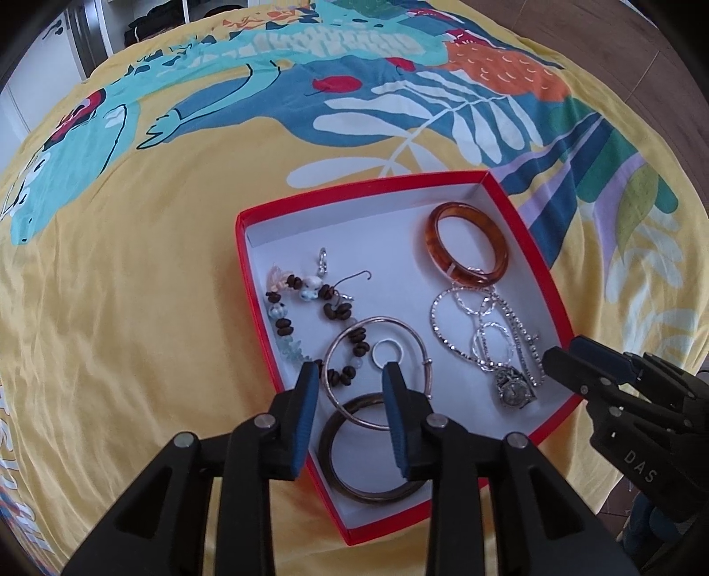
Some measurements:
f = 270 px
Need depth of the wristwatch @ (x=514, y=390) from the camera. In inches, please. approximately 6.5 in
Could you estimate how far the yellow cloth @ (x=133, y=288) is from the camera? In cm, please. approximately 16.4 cm
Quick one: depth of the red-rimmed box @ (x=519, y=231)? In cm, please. approximately 18.6 cm
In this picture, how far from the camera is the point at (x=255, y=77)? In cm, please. approximately 26.0 cm
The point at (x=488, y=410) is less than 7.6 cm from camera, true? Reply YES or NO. NO
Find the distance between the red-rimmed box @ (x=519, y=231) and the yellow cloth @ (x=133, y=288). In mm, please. approximately 312 mm
